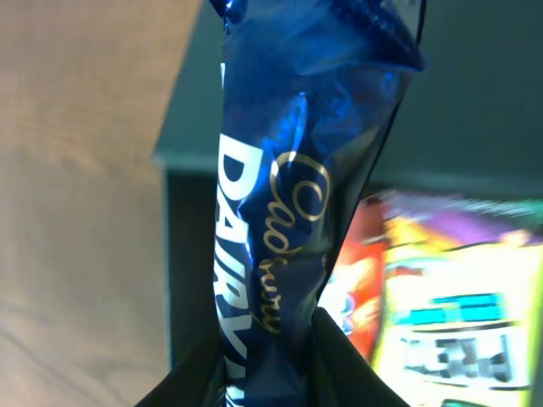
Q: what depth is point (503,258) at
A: About 178 millimeters.
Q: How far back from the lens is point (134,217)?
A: About 325 millimeters.
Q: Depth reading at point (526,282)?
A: About 177 millimeters.
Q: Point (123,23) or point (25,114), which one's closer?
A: Point (123,23).
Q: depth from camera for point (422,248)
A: About 190 millimeters.
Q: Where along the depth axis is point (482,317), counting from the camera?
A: About 186 millimeters.
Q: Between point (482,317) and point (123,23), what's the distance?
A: About 325 millimeters.
